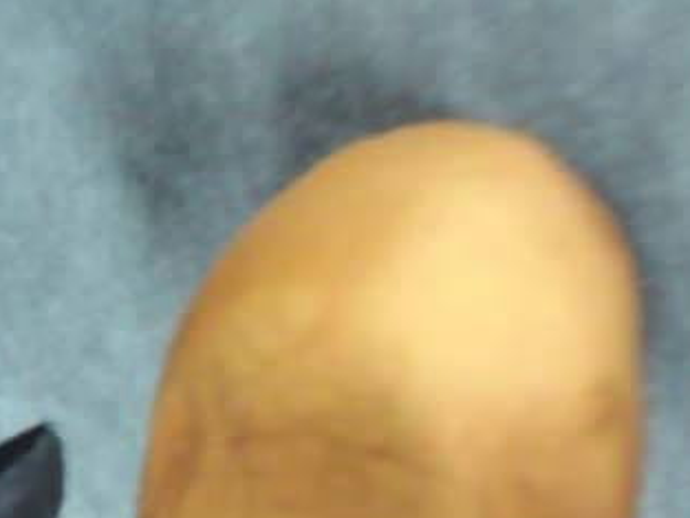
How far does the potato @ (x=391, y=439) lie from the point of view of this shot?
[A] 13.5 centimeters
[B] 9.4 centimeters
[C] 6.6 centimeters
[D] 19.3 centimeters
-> B
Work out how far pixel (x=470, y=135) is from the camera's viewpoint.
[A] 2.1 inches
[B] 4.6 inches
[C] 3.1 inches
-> B
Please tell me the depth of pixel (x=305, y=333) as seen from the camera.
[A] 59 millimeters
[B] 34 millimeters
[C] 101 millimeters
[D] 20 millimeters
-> C
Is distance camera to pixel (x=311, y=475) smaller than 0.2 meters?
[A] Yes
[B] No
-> A
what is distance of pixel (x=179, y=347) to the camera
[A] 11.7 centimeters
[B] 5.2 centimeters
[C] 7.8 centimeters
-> A
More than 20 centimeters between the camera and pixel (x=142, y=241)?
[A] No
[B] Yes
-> A
